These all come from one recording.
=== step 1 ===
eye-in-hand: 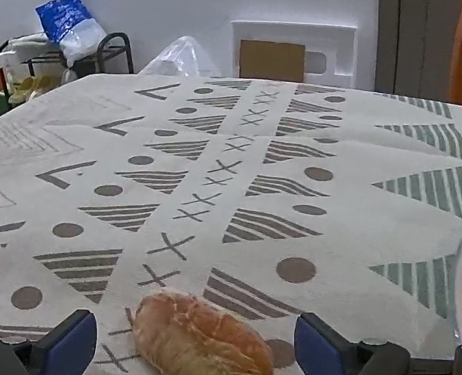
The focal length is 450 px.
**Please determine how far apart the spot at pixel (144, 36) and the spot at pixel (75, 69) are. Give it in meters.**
Taking depth into account, the spot at pixel (144, 36) and the spot at pixel (75, 69) are 0.34 metres apart.

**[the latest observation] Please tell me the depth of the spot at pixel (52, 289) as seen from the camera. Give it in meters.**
Seen from the camera, the spot at pixel (52, 289) lies at a depth of 0.22 metres.

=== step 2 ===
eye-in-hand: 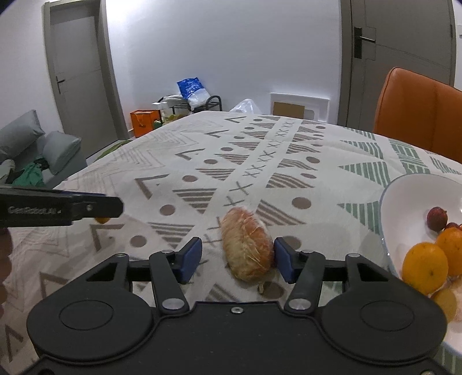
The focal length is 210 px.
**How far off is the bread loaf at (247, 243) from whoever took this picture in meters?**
From the viewpoint of this photo, the bread loaf at (247, 243) is 0.14 metres away.

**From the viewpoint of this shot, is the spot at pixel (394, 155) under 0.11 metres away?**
no

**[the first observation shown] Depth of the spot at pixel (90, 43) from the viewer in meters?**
The distance from the camera to the spot at pixel (90, 43) is 1.74 metres.

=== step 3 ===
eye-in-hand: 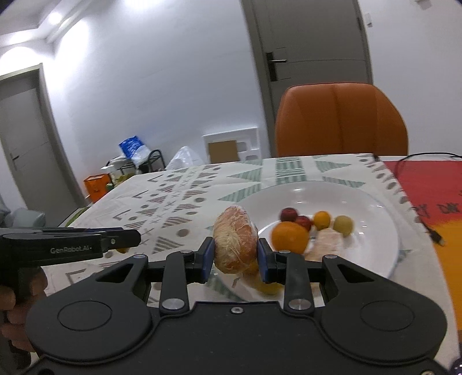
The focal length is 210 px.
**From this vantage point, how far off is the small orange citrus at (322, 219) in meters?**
The range from the camera to the small orange citrus at (322, 219) is 0.25 metres.

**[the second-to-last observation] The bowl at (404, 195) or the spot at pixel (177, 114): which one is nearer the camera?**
Of the bowl at (404, 195) and the spot at pixel (177, 114), the lower depth value goes to the bowl at (404, 195).

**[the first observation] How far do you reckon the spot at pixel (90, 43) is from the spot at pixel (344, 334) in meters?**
A string stretched from the spot at pixel (90, 43) to the spot at pixel (344, 334) would measure 1.80 metres.

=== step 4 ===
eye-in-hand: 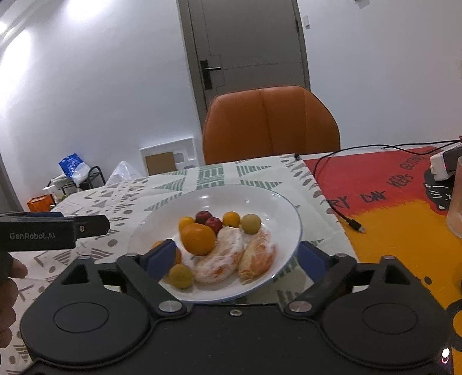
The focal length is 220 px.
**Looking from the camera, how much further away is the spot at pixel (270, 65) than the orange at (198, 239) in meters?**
Along the depth axis, the spot at pixel (270, 65) lies beyond the orange at (198, 239) by 1.23 metres.

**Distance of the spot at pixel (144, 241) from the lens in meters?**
The distance between the lens and the spot at pixel (144, 241) is 0.27 metres.

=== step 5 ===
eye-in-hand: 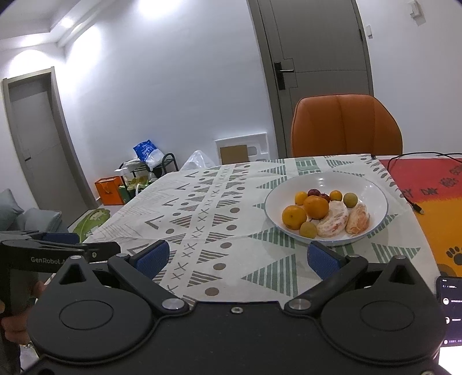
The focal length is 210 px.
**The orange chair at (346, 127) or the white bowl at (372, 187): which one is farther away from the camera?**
Between the orange chair at (346, 127) and the white bowl at (372, 187), the more distant from the lens is the orange chair.

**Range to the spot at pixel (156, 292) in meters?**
The spot at pixel (156, 292) sits 0.06 metres from the camera.

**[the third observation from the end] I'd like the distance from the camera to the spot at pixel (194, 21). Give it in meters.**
The estimated depth of the spot at pixel (194, 21) from the camera is 1.32 metres.

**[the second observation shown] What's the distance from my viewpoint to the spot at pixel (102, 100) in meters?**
The spot at pixel (102, 100) is at a depth of 2.12 metres.

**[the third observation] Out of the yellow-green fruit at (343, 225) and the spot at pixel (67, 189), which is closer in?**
In the comparison between the yellow-green fruit at (343, 225) and the spot at pixel (67, 189), the closer to the camera is the yellow-green fruit at (343, 225).

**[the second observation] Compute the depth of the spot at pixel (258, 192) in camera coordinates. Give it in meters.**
The spot at pixel (258, 192) is at a depth of 0.22 metres.

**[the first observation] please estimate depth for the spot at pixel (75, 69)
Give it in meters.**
The distance between the lens and the spot at pixel (75, 69) is 1.88 metres.

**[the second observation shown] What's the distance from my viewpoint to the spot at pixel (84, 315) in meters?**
From the look of it, the spot at pixel (84, 315) is 0.04 metres from the camera.

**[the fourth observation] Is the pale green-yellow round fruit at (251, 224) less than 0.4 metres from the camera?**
yes

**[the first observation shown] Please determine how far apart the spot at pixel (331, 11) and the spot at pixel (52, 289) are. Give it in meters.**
The straight-line distance between the spot at pixel (331, 11) and the spot at pixel (52, 289) is 1.54 metres.

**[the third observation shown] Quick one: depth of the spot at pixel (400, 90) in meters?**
The camera depth at the spot at pixel (400, 90) is 0.91 metres.

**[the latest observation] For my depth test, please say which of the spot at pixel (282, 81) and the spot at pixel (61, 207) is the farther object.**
Ranking the spot at pixel (282, 81) and the spot at pixel (61, 207) by depth, the farther comes out as the spot at pixel (61, 207).

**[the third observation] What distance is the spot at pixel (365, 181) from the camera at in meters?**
The camera is separated from the spot at pixel (365, 181) by 0.33 metres.

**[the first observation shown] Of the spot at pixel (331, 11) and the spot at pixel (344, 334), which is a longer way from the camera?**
Of the two, the spot at pixel (331, 11) and the spot at pixel (344, 334), the farther is the spot at pixel (331, 11).

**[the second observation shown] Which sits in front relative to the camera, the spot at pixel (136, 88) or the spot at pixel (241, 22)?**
In the depth comparison of the spot at pixel (136, 88) and the spot at pixel (241, 22), the closer one is the spot at pixel (241, 22).

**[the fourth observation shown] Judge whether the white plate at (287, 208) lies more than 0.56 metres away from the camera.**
no

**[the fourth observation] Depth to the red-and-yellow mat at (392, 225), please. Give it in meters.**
From the lens, the red-and-yellow mat at (392, 225) is about 0.25 metres away.

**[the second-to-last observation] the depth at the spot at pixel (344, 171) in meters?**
From where the picture was taken, the spot at pixel (344, 171) is about 0.42 metres away.

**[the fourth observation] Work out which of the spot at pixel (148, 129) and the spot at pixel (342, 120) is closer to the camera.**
Looking at the spot at pixel (148, 129) and the spot at pixel (342, 120), what sits nearer the lens is the spot at pixel (342, 120).

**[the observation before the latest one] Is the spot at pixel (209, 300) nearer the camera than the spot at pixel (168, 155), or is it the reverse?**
Depth-wise, of the spot at pixel (209, 300) and the spot at pixel (168, 155), the nearer is the spot at pixel (209, 300).

